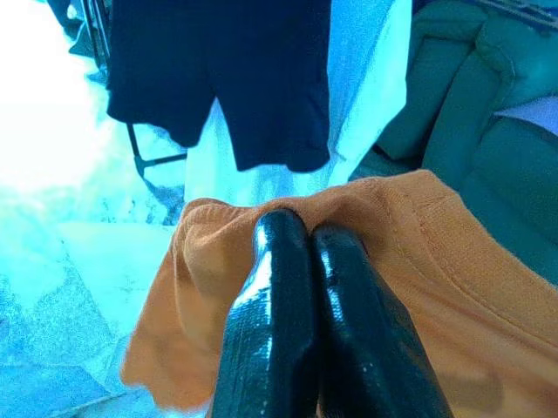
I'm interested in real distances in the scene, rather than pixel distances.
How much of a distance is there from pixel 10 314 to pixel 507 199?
1204mm

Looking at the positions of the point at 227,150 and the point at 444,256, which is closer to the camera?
the point at 444,256

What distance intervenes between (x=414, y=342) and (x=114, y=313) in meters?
0.858

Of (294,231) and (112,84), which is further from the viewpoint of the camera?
(112,84)

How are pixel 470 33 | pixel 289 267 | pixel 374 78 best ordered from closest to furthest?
pixel 289 267
pixel 374 78
pixel 470 33

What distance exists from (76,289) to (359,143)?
0.715m

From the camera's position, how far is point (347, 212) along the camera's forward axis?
0.093 meters

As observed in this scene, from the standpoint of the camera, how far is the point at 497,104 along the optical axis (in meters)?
0.887

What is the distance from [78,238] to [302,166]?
623mm

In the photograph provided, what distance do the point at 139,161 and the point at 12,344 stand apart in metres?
0.557

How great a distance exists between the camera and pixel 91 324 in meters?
0.762

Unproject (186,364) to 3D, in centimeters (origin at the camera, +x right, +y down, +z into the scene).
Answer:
(-4.6, 7.5, 16.7)

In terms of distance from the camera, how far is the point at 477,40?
36.82 inches

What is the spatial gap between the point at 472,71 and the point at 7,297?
1271 mm

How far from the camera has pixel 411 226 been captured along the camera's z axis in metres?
0.088

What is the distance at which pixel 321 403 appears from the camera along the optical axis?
62mm

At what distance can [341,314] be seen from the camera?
0.061 meters

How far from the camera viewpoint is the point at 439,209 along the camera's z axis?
3.47 inches

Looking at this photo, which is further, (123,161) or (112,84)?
(123,161)

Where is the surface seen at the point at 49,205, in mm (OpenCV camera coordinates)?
(-639, -4, 956)

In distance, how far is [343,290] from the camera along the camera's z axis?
6.4cm

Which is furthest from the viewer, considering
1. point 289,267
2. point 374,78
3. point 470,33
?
point 470,33

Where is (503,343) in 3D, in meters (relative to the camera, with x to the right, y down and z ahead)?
(0.062, 0.039, 0.099)
